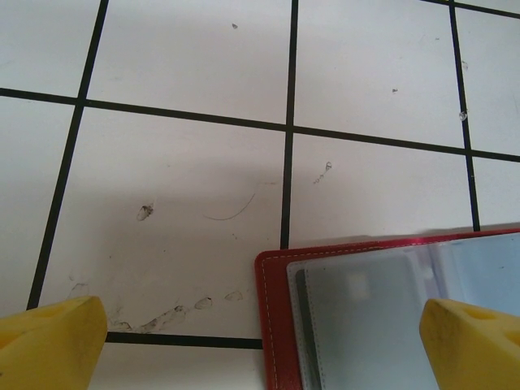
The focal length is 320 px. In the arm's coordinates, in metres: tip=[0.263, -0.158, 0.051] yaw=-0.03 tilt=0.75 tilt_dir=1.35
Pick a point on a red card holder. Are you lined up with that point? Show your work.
Red card holder: at (279, 337)
Where the gripper would land, going straight down: (243, 305)
Gap right in the picture ≈ 0.014 m
Gap up in the picture ≈ -0.013 m
Picture right, in the arm's axes = (cos(yaw), sin(yaw)) = (cos(-0.03), sin(-0.03)) = (1.000, -0.030)
Picture up, in the arm's axes = (-sin(yaw), cos(yaw)) = (0.030, 1.000)
Move = gap right * picture right + gap up * picture up = 0.014 * (1.000, -0.030) + (-0.013) * (0.030, 1.000) = (0.014, -0.013) m
Goal = tip + move = (0.263, -0.158) + (0.014, -0.013) = (0.277, -0.171) m
Length of the move = sqrt(0.014^2 + (-0.013)^2) = 0.019 m
Lined up (within 0.02 m)? 0.019 < 0.02, so yes
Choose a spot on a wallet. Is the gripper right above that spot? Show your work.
Wallet: at (342, 306)
Where the gripper would land, going straight down: (243, 305)
Gap right in the picture ≈ 0.041 m
Gap up in the picture ≈ -0.001 m
Picture right, in the arm's axes = (cos(yaw), sin(yaw)) = (cos(-0.03), sin(-0.03)) = (1.000, -0.030)
Picture up, in the arm's axes = (-sin(yaw), cos(yaw)) = (0.030, 1.000)
Move = gap right * picture right + gap up * picture up = 0.041 * (1.000, -0.030) + (-0.001) * (0.030, 1.000) = (0.041, -0.002) m
Goal = tip + move = (0.263, -0.158) + (0.041, -0.002) = (0.304, -0.160) m
Length of the move = sqrt(0.041^2 + (-0.002)^2) = 0.041 m
Lined up (within 0.02 m)? 0.041 >= 0.02, so no
